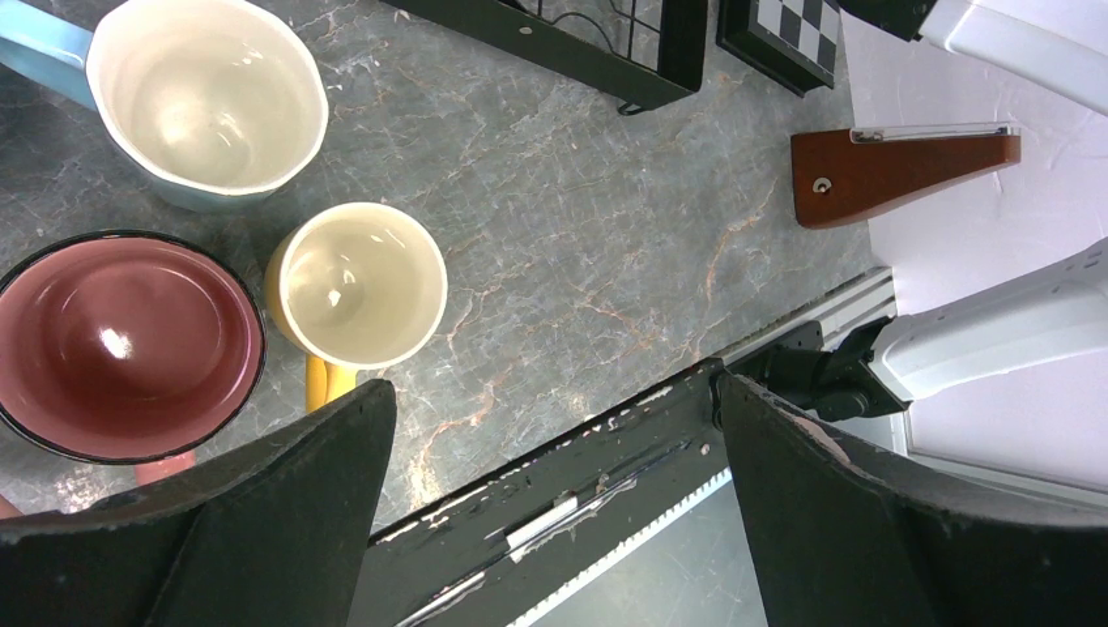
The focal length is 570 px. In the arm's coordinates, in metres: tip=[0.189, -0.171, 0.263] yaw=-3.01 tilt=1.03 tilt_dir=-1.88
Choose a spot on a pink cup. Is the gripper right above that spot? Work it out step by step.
Pink cup: at (132, 336)
Going straight down, the gripper lands at: (364, 353)
Gap right in the picture ≈ -0.100 m
Gap up in the picture ≈ 0.009 m
Picture right, in the arm's axes = (cos(yaw), sin(yaw)) = (cos(-3.01), sin(-3.01)) = (-0.991, -0.131)
Picture up, in the arm's axes = (-sin(yaw), cos(yaw)) = (0.131, -0.991)
Move = gap right × picture right + gap up × picture up = -0.100 × (-0.991, -0.131) + 0.009 × (0.131, -0.991) = (0.100, 0.004) m
New position = tip + move = (0.189, -0.171) + (0.100, 0.004) = (0.289, -0.167) m
Distance to move = √(0.100² + 0.004²) = 0.100 m
Lined up (within 0.02 m)? 0.100 ≥ 0.02, so no
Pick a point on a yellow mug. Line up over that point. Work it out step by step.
Yellow mug: at (356, 271)
Going straight down, the gripper lands at: (364, 353)
Gap right in the picture ≈ 0.014 m
Gap up in the picture ≈ 0.048 m
Picture right, in the arm's axes = (cos(yaw), sin(yaw)) = (cos(-3.01), sin(-3.01)) = (-0.991, -0.131)
Picture up, in the arm's axes = (-sin(yaw), cos(yaw)) = (0.131, -0.991)
Move = gap right × picture right + gap up × picture up = 0.014 × (-0.991, -0.131) + 0.048 × (0.131, -0.991) = (-0.008, -0.049) m
New position = tip + move = (0.189, -0.171) + (-0.008, -0.049) = (0.181, -0.220) m
Distance to move = √((-0.008)² + (-0.049)²) = 0.050 m
Already lined up (within 0.02 m)? 0.050 ≥ 0.02, so no
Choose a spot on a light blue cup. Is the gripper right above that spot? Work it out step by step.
Light blue cup: at (194, 72)
Going straight down, the gripper lands at: (364, 353)
Gap right in the picture ≈ -0.073 m
Gap up in the picture ≈ 0.142 m
Picture right, in the arm's axes = (cos(yaw), sin(yaw)) = (cos(-3.01), sin(-3.01)) = (-0.991, -0.131)
Picture up, in the arm's axes = (-sin(yaw), cos(yaw)) = (0.131, -0.991)
Move = gap right × picture right + gap up × picture up = -0.073 × (-0.991, -0.131) + 0.142 × (0.131, -0.991) = (0.091, -0.131) m
New position = tip + move = (0.189, -0.171) + (0.091, -0.131) = (0.280, -0.302) m
Distance to move = √(0.091² + (-0.131)²) = 0.160 m
Lined up (within 0.02 m)? 0.160 ≥ 0.02, so no
